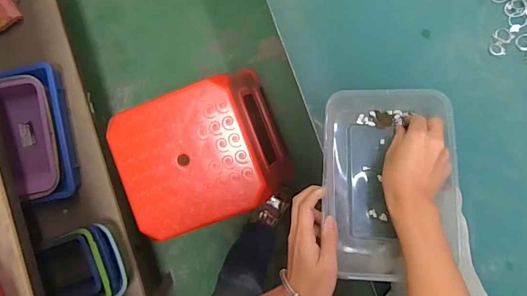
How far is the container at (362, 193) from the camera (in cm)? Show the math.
Edge pixels: (391, 89), (391, 282)
Real size ≈ 24.0 cm
Size in the image = 282 - 89 = 193 px
Focal length ≈ 370 px
Depth = focal length * real size / size in the image = 370 * 24.0 / 193 = 46.0 cm
